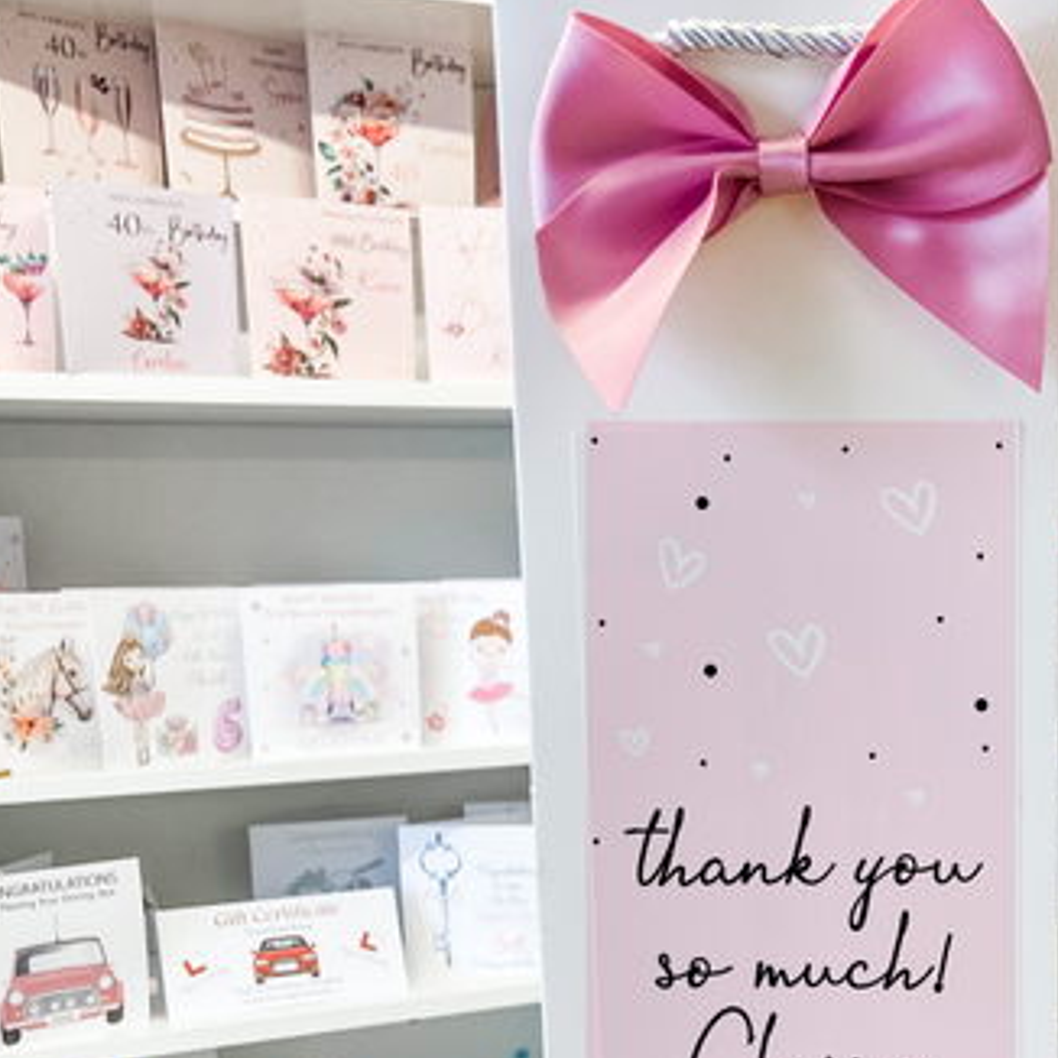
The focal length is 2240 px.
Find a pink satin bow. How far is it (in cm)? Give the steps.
Position in the image: (858, 154)
Edges: (533, 193), (1046, 160)
Span in pixels = sqrt((1046 - 533)^2 + (193 - 160)^2) = 514 px
Real span: about 11.7 cm
Depth = focal length * real span / span in pixels = 2240 * 11.7 / 514 = 51.0 cm
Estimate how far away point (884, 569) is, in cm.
52.7
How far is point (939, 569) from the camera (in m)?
0.528
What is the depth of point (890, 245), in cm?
51.6
